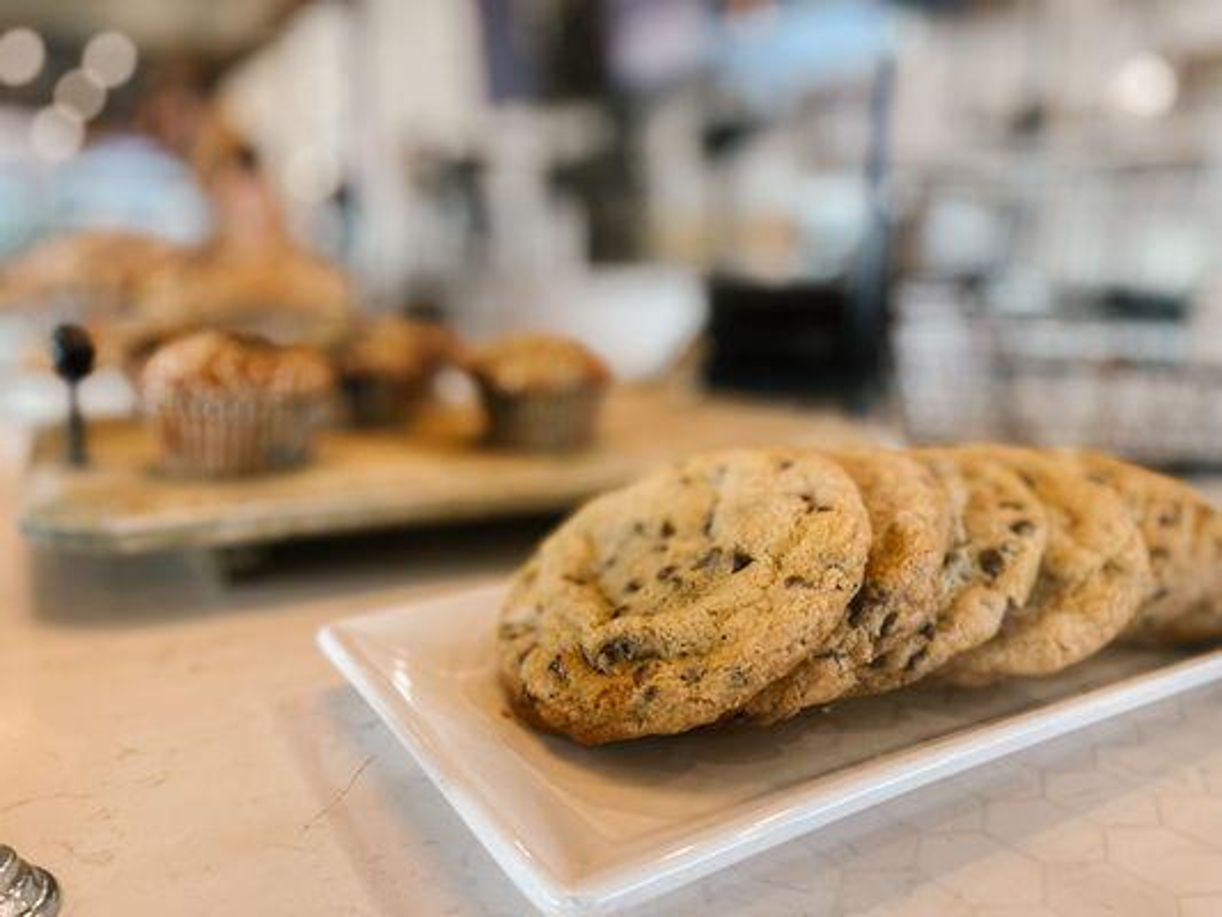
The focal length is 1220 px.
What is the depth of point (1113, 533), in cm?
34.8
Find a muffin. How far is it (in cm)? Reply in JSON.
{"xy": [235, 402], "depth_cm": 46.5}
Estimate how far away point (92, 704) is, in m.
0.364
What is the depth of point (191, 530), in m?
0.424
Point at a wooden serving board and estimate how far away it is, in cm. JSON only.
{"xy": [379, 477], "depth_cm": 47.5}
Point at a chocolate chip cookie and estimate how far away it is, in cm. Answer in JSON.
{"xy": [684, 592], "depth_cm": 32.3}
